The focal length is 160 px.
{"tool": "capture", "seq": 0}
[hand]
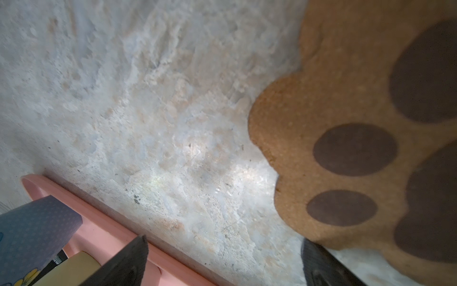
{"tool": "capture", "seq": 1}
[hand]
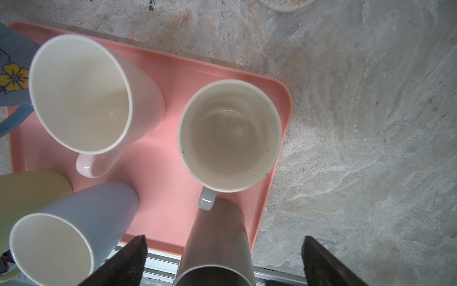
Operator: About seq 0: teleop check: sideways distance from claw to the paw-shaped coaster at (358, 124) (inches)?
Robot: right by 1.9 inches
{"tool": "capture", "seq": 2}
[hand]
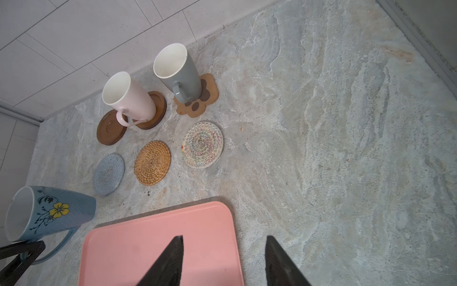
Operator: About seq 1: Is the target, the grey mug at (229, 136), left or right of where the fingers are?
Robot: right
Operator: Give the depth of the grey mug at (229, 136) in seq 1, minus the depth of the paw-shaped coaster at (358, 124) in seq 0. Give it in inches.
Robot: 6.5 inches
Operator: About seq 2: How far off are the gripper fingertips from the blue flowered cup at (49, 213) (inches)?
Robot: 13.3 inches
